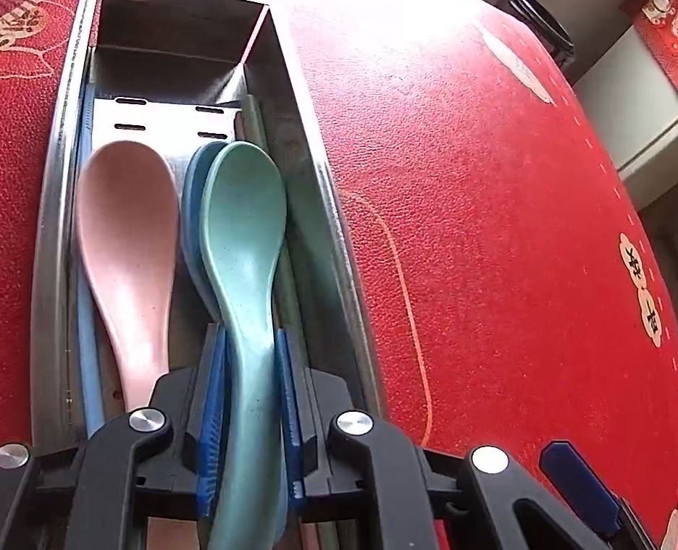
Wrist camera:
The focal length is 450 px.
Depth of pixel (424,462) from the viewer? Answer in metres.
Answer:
0.078 metres
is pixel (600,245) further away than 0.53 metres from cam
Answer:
No
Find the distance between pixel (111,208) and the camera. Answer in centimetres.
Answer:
13.2 centimetres
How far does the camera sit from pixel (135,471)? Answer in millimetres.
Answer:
65 millimetres
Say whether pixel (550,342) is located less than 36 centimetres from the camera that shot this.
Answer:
Yes
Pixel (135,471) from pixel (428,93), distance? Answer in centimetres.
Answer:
29.6 centimetres
